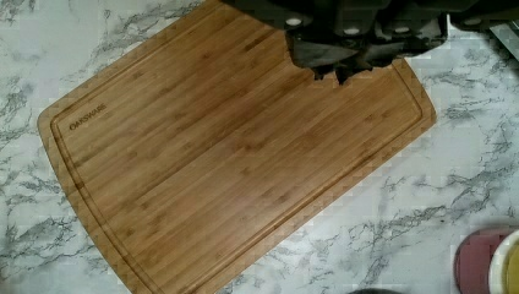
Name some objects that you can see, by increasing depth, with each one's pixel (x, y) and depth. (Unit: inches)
- white bowl: [497, 266]; 13.6 in
- pink bowl: [473, 260]; 15.5 in
- wooden cutting board: [192, 154]; 17.6 in

